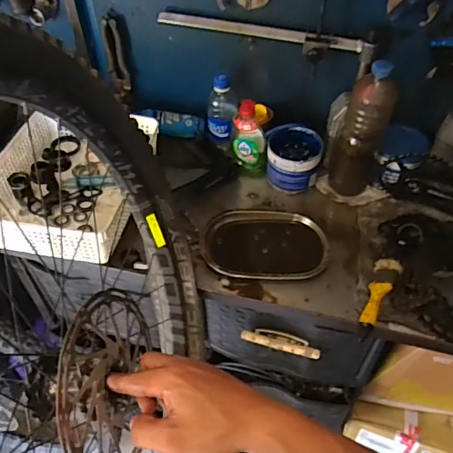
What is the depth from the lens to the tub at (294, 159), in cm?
90.0
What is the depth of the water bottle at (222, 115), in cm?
95.1
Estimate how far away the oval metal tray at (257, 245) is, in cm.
80.0
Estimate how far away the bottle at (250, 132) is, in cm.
91.8
